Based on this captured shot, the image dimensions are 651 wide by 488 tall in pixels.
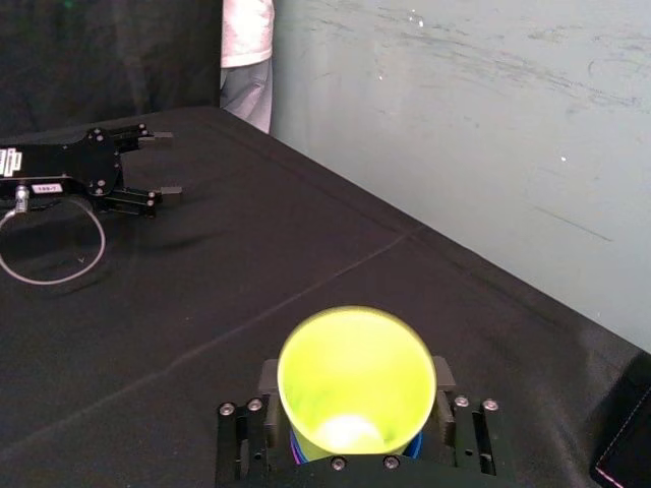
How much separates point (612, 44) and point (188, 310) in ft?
1.965

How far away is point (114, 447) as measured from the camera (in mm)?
267

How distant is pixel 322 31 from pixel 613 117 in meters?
0.634

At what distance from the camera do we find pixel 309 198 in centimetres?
54.7

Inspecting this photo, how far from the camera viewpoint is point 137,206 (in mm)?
360

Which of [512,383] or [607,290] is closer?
[512,383]

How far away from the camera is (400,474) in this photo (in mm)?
114

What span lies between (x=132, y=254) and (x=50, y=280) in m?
0.078

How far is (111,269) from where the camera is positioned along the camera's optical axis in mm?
410

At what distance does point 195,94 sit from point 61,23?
24.1cm

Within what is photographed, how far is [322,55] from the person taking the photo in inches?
36.74

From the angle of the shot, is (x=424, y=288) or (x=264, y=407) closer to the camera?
(x=264, y=407)

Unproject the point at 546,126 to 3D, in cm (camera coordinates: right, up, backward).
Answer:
(32.6, 18.6, -59.7)

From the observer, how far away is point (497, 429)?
144 millimetres

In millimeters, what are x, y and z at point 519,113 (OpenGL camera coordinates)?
(297, 215, -622)

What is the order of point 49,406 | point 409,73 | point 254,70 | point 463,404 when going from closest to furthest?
point 463,404
point 49,406
point 409,73
point 254,70

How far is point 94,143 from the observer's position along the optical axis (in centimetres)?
36.9

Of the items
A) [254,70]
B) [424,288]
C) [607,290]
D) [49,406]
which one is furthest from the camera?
[254,70]

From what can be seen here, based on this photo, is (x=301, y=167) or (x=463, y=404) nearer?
(x=463, y=404)

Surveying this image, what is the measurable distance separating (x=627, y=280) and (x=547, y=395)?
0.380 m

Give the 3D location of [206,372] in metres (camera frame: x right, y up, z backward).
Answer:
(-0.098, -0.098, -0.319)

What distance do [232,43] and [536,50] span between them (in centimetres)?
59.8

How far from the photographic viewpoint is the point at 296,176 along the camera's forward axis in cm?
59.8
